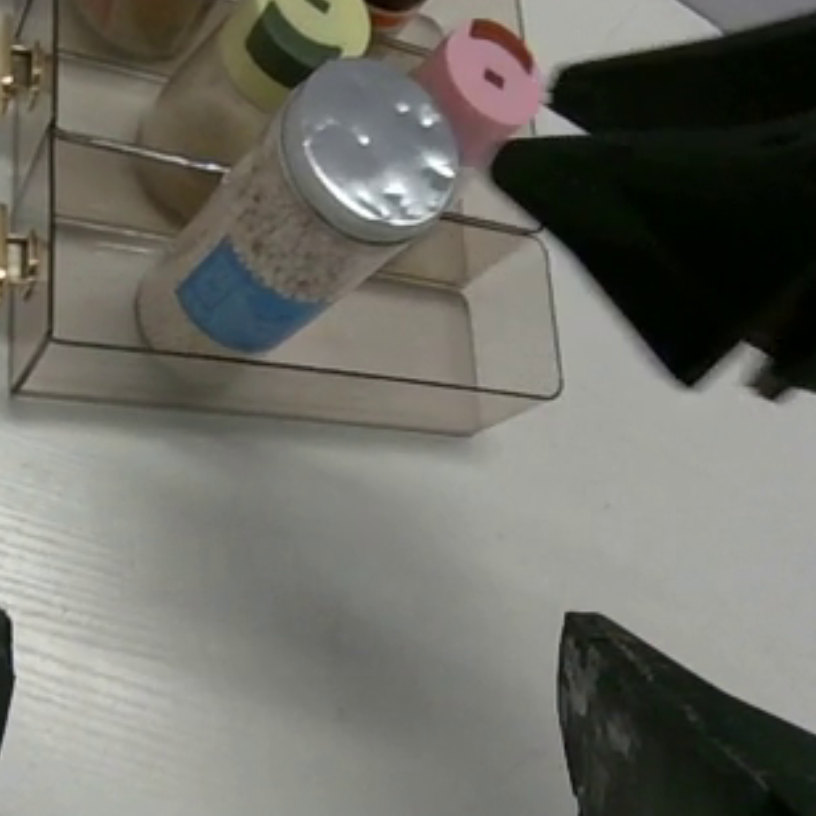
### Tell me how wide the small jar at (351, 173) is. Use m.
0.05 m wide.

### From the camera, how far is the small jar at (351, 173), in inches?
The camera is 12 in from the small jar at (351, 173).

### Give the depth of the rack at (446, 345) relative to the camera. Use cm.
I'd say 51 cm.

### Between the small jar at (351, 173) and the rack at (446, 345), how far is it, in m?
~0.20 m

